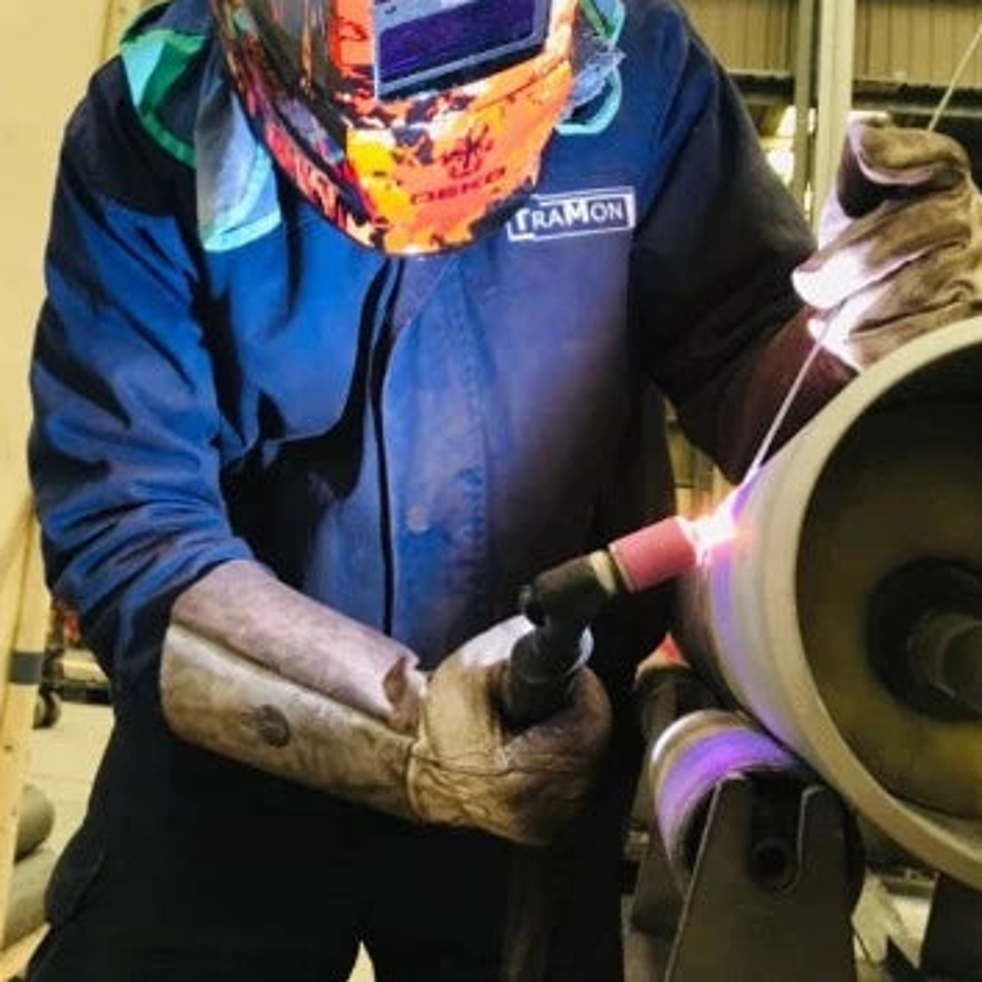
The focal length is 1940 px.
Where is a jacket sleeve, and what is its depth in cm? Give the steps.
Position in the image: (120, 398)
Edges: (98, 81), (148, 708)
Size in the image = sqrt((148 - 98)^2 + (708 - 81)^2) = 629 px
Physical size ≈ 37.6 cm
Depth = focal length * physical size / size in the image = 1940 * 37.6 / 629 = 116.0 cm
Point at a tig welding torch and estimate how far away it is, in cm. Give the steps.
Position in the image: (586, 603)
Edges: (500, 697), (722, 511)
Size in the image = sqrt((722 - 500)^2 + (697 - 511)^2) = 290 px
Physical size ≈ 13.6 cm
Depth = focal length * physical size / size in the image = 1940 * 13.6 / 290 = 91.0 cm
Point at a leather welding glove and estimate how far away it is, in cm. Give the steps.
Position in the image: (373, 708)
Edges: (167, 642), (589, 786)
Size in the image = sqrt((589 - 167)^2 + (786 - 642)^2) = 446 px
Physical size ≈ 23.7 cm
Depth = focal length * physical size / size in the image = 1940 * 23.7 / 446 = 103.1 cm
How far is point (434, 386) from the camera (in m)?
1.184
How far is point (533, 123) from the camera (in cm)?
116.7
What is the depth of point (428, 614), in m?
1.184
